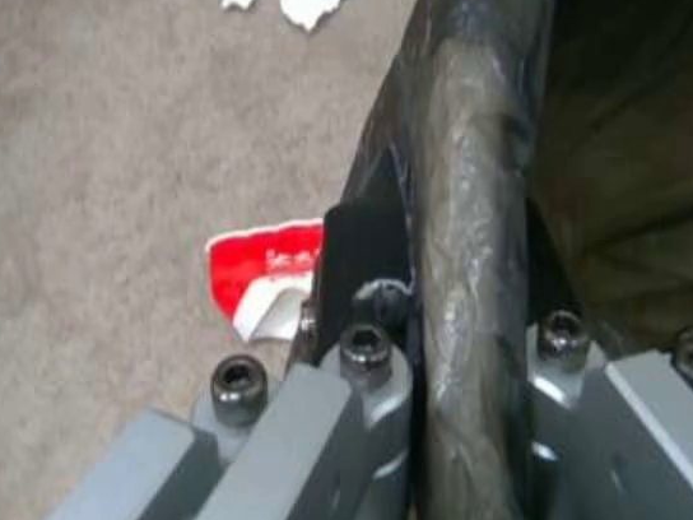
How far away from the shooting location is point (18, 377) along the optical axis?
0.54 m

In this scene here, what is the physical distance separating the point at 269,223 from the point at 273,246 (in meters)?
0.06

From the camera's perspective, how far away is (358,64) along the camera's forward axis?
2.313ft

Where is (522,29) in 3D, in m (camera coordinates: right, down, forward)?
(0.034, -0.033, 0.119)

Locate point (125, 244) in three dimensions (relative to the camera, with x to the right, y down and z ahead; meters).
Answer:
(-0.213, -0.011, 0.601)

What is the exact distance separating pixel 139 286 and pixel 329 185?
0.20 metres

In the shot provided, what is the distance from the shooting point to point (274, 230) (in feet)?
1.89

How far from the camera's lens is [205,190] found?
62.9 centimetres

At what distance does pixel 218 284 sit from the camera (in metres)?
0.54

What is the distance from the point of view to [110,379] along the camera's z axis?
0.54 m

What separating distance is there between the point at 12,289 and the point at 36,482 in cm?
15.5

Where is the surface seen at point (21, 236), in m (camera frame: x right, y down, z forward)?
(-0.320, -0.017, 0.610)

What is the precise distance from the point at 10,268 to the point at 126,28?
27.2 centimetres

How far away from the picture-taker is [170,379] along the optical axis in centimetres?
53.2

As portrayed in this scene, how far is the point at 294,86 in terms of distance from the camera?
0.69m

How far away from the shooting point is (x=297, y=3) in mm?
734
